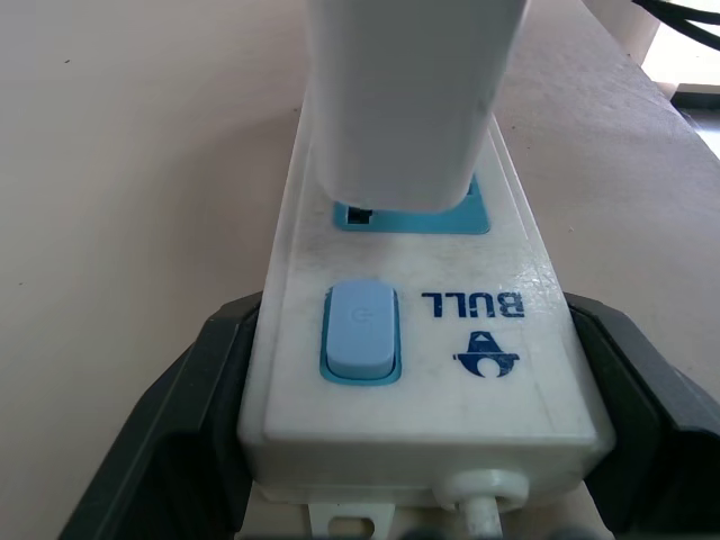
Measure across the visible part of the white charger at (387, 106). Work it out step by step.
Actual span: about 2.5 cm
Opposite edges: (313, 106), (491, 106)
Apparent span = 491 - 313 = 178 px
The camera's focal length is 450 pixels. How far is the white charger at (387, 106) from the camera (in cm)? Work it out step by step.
Depth = focal length * actual span / apparent span = 450 * 2.5 / 178 = 6.3 cm
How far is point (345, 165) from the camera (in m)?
0.072
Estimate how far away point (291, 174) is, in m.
0.112
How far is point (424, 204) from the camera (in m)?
0.080
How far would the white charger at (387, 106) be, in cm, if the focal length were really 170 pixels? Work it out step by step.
Depth = focal length * actual span / apparent span = 170 * 2.5 / 178 = 2.4 cm
